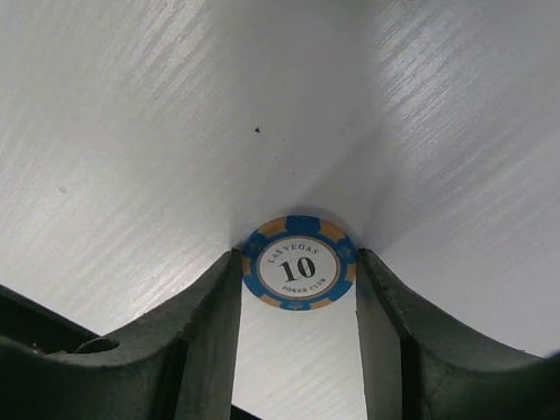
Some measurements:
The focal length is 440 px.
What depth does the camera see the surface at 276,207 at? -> It's 140 millimetres away.
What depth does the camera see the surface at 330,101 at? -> It's 120 millimetres away.
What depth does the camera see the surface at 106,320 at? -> It's 171 millimetres away.
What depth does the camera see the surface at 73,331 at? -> It's 176 millimetres away.
